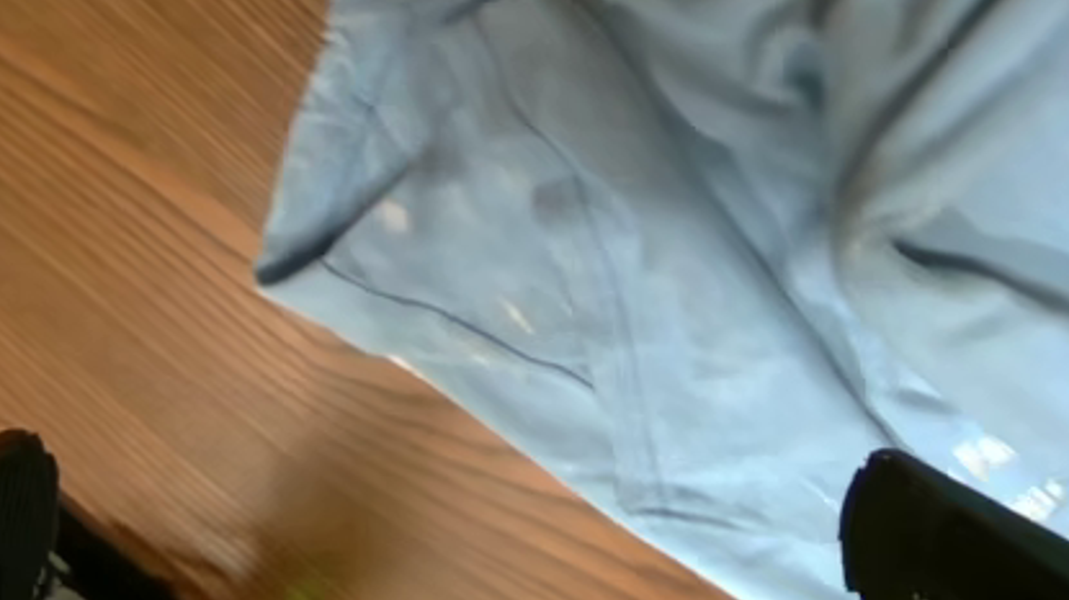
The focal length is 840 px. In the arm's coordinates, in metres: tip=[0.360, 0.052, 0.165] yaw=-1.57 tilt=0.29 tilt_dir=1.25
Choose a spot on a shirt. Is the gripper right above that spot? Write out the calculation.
Shirt: pixel (737, 160)
Spot straight below the gripper: (612, 106)
Gap right in the picture ≈ 0.037 m
Gap up in the picture ≈ -0.013 m
Picture right, in the arm's axes = (cos(yaw), sin(yaw)) = (cos(-1.57), sin(-1.57)) = (0.001, -1.000)
Picture up, in the arm's axes = (-sin(yaw), cos(yaw)) = (1.000, 0.001)
Move = gap right * picture right + gap up * picture up = 0.037 * (0.001, -1.000) + (-0.013) * (1.000, 0.001) = (-0.013, -0.037) m
Goal = tip + move = (0.360, 0.052) + (-0.013, -0.037) = (0.347, 0.015) m
Length of the move = sqrt((-0.013)^2 + (-0.037)^2) = 0.039 m
Lined up (within 0.02 m)? 0.039 >= 0.02, so no
